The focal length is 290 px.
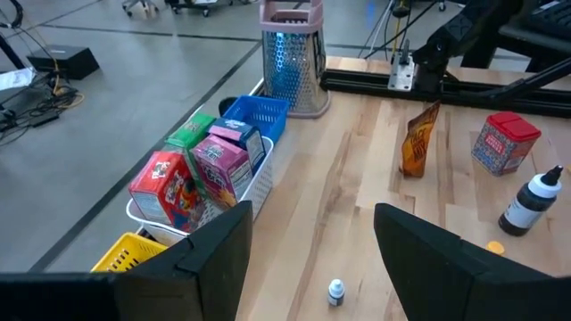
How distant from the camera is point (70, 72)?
108.16 inches

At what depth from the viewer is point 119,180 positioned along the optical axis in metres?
1.77

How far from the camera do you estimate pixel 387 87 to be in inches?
25.56

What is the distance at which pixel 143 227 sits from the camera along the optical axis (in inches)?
14.44

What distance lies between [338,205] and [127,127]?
2.17m

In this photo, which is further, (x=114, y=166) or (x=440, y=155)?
(x=114, y=166)

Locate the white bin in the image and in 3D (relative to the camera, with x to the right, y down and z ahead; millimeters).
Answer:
(254, 182), at (-46, 26, 400)

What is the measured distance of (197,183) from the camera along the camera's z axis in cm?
43.7

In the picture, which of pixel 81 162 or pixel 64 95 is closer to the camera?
pixel 81 162

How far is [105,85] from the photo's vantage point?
268.1cm

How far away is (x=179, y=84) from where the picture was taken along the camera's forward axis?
2564 millimetres

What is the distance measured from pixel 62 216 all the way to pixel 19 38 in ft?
10.17

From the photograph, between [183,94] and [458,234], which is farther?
[183,94]

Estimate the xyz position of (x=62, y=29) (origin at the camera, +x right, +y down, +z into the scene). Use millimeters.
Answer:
(-3016, -1789, 3828)

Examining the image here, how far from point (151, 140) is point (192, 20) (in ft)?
8.00

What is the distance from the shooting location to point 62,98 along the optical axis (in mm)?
2518

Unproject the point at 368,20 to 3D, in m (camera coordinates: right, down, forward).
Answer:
(0.900, -1.586, 3.197)

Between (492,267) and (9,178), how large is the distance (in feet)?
8.52
